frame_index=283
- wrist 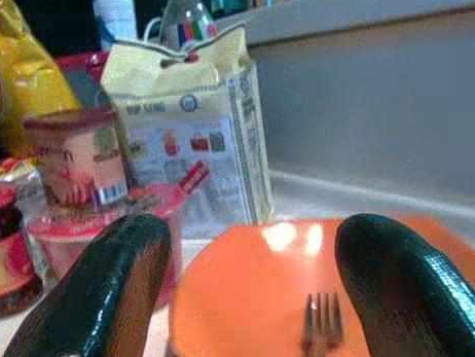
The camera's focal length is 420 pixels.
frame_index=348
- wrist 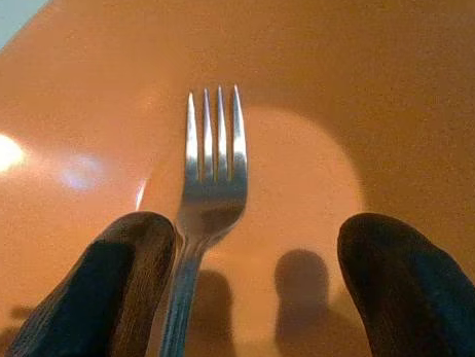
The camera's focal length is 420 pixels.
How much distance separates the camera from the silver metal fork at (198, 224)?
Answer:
Approximately 0.153m.
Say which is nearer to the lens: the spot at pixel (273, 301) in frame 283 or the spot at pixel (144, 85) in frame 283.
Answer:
The closer one is the spot at pixel (273, 301) in frame 283.
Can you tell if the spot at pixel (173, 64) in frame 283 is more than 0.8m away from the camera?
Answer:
No.
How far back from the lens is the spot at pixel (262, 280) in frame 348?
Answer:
Its depth is about 0.142m.
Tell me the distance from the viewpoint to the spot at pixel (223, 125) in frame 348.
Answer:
Estimated at 0.162m.
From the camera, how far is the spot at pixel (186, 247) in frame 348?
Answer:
It's about 0.149m away.
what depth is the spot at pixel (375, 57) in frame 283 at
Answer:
I'd estimate 0.403m.
